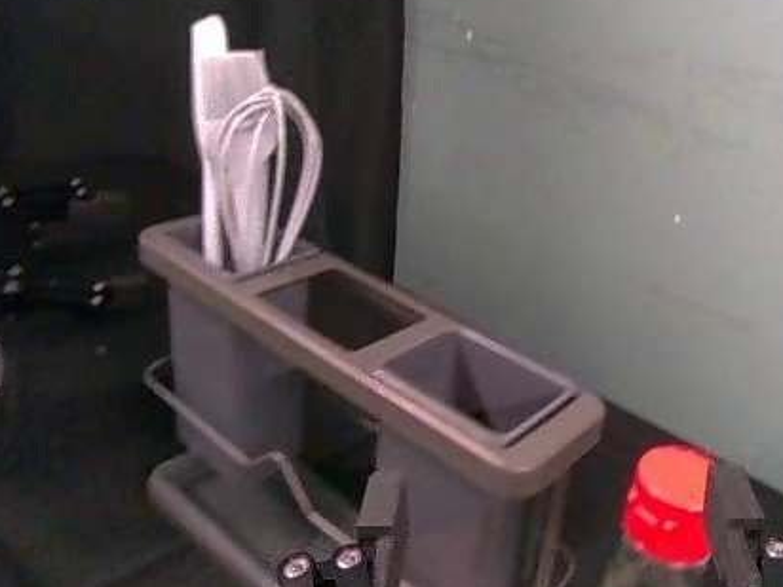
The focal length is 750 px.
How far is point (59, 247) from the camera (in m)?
0.70
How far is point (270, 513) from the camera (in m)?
0.40
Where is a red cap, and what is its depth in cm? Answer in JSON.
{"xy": [664, 510], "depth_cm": 22.3}
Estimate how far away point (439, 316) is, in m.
0.32
